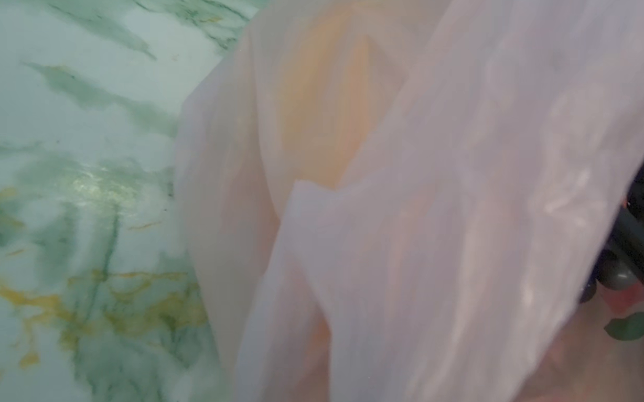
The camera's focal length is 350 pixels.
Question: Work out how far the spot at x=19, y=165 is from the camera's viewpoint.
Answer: roughly 4.7 inches

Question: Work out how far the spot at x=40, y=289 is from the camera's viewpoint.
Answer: roughly 4.8 inches

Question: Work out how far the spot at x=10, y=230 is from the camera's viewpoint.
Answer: roughly 4.7 inches

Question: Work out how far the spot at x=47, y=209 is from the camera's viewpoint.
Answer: roughly 4.8 inches

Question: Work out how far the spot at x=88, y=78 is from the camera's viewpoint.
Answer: roughly 4.9 inches

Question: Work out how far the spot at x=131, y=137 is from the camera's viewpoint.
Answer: roughly 5.0 inches

